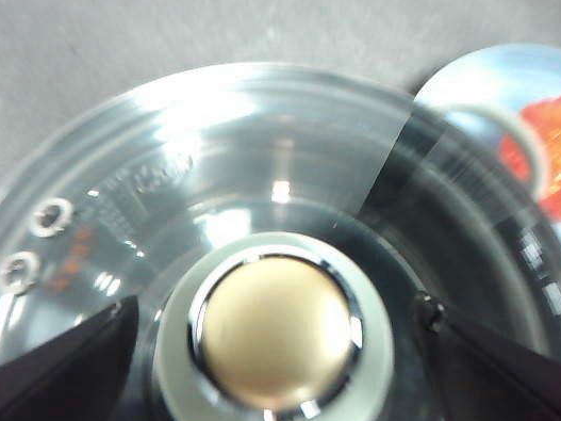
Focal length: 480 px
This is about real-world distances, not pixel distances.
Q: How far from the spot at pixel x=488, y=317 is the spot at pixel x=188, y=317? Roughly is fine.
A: approximately 0.14 meters
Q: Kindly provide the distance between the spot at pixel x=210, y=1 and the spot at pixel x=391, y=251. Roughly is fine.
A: approximately 0.27 meters
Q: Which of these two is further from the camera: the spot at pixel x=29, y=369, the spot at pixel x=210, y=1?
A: the spot at pixel x=210, y=1
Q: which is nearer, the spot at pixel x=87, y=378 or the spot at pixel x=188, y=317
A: the spot at pixel x=87, y=378
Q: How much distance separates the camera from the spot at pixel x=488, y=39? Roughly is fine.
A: approximately 0.39 meters
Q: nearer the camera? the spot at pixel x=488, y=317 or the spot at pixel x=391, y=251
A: the spot at pixel x=488, y=317
